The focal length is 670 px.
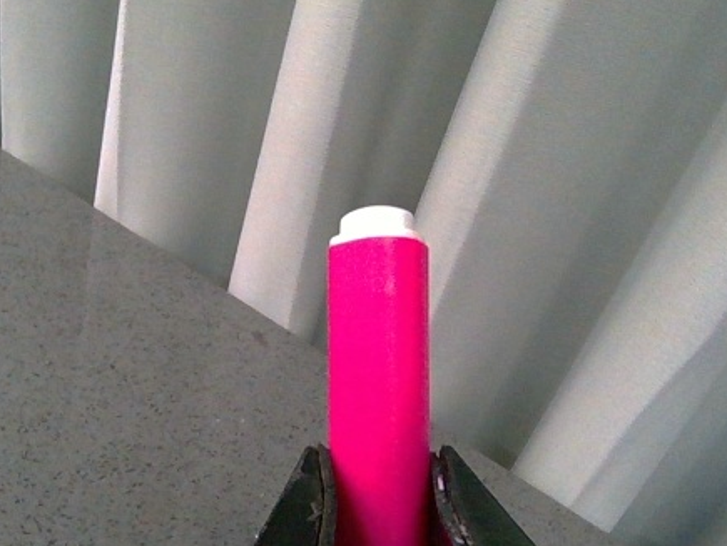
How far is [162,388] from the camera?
0.38 metres

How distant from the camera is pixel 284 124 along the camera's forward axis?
1.406 feet

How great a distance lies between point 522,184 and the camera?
371mm

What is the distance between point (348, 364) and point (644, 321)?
307 mm

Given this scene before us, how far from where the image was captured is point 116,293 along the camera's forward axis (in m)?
0.46

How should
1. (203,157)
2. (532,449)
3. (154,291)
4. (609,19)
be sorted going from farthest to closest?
(203,157), (154,291), (532,449), (609,19)

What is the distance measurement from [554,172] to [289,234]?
0.17 m

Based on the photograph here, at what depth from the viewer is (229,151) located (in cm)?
50.7

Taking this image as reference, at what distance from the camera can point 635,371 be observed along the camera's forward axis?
362mm

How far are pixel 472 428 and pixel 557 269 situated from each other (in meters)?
0.13

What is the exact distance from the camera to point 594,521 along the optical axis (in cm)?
40.1

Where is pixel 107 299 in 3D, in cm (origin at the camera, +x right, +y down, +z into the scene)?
(-17.6, 1.8, 44.5)

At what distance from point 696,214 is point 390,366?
29.9 centimetres

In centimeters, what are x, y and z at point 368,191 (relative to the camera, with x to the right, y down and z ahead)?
(0.3, -5.6, 46.5)

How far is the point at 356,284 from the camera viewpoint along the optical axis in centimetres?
9.2

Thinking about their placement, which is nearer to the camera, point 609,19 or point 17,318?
point 609,19

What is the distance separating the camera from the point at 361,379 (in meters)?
0.09

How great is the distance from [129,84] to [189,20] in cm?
6.9

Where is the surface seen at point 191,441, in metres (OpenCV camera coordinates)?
(-0.095, 0.093, 0.354)

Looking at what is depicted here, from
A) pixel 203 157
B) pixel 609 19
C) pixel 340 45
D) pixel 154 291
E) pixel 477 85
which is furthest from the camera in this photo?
pixel 203 157

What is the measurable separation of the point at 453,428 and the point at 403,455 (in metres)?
0.39

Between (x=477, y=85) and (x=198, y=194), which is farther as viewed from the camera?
(x=198, y=194)
